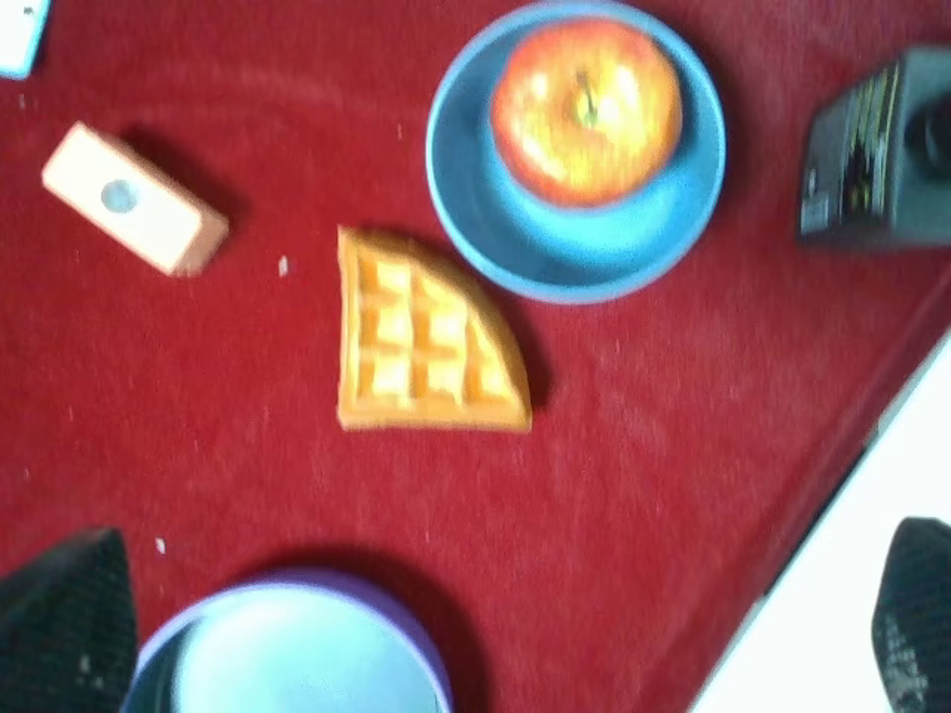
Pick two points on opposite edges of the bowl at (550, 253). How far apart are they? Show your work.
True size ≈ 11.3 cm
Edge pixels: (427, 152), (725, 152)
Size in pixels = 725 - 427 = 298 px
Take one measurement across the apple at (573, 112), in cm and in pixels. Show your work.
True size ≈ 7.0 cm
Edge pixels: (491, 112), (681, 112)
Size in pixels = 681 - 491 = 190 px
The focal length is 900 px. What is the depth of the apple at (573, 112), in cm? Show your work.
Distance from the camera = focal length * true size / size in pixels = 900 * 7.0 / 190 = 33.2 cm
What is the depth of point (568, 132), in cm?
33.1
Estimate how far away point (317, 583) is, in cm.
39.2
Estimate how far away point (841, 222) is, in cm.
34.2
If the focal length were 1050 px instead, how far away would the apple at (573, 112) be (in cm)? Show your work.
Distance from the camera = focal length * true size / size in pixels = 1050 * 7.0 / 190 = 38.7 cm
